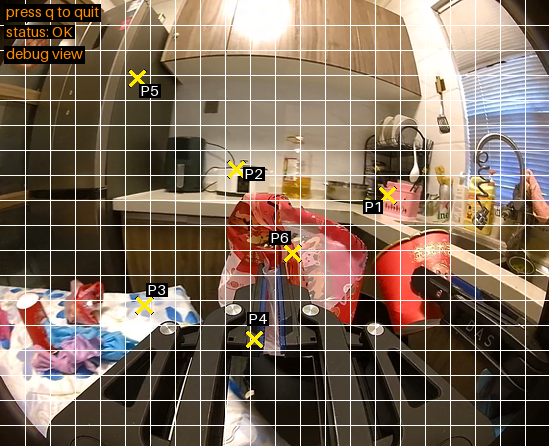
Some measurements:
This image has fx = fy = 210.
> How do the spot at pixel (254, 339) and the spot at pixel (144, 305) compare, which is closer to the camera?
the spot at pixel (254, 339)
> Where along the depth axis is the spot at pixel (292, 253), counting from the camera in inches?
5.1 inches
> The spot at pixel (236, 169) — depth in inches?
36.9 inches
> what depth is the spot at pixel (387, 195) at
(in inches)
29.3 inches
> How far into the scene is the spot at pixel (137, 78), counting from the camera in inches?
25.3 inches
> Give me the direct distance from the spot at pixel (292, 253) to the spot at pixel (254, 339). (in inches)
2.7 inches
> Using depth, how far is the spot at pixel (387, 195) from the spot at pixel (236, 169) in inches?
26.3 inches
